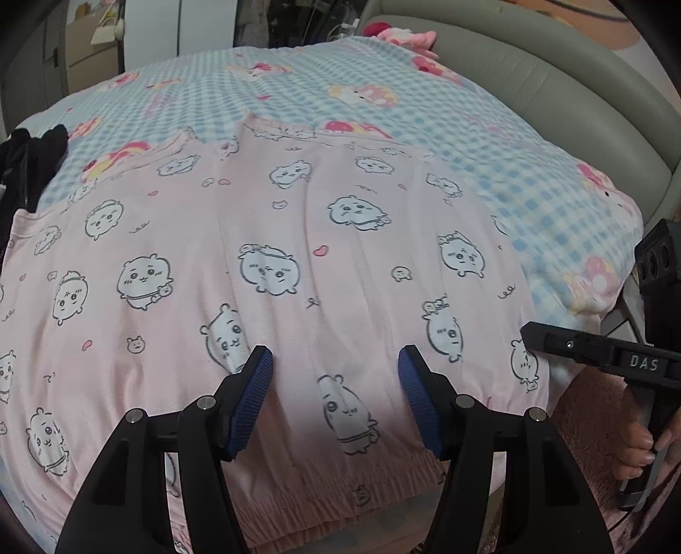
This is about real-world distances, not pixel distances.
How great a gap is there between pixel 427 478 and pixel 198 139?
0.38m

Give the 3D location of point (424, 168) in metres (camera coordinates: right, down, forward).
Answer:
(0.106, -0.134, 0.275)

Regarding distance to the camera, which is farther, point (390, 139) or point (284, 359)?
point (390, 139)

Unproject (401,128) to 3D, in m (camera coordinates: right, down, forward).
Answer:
(0.115, -0.263, 0.384)

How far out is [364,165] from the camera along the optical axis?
25.2 cm

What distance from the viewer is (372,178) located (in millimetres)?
236

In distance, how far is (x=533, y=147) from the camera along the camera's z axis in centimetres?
36.3

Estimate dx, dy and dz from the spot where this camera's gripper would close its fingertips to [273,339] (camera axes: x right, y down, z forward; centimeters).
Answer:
(-3.1, -0.6, 0.0)

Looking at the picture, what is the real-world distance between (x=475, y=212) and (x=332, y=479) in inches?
9.74

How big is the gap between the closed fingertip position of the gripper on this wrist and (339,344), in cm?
0.5

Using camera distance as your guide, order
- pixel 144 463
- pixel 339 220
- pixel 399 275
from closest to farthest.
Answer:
1. pixel 144 463
2. pixel 399 275
3. pixel 339 220

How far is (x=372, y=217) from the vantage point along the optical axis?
19.0 centimetres

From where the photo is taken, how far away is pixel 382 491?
9.2 centimetres

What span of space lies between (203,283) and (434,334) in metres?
0.14

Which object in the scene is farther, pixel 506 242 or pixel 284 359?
pixel 506 242

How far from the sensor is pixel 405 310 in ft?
0.48

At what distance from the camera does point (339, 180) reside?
0.22 m

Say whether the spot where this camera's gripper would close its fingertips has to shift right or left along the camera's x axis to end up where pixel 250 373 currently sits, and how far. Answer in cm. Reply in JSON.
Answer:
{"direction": "left", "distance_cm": 3.2}

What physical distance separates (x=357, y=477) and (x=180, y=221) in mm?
196

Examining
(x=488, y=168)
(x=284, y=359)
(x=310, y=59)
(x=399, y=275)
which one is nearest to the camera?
(x=284, y=359)

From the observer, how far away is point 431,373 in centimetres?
9.3

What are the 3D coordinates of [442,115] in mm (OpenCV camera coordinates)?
(221, -339, 421)

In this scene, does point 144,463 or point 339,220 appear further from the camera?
point 339,220

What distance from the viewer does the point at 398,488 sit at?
9.3 centimetres

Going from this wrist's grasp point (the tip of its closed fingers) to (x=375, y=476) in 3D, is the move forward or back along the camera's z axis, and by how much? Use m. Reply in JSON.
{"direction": "back", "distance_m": 0.035}

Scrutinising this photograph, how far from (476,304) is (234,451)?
0.16m

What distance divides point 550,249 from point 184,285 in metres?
0.35
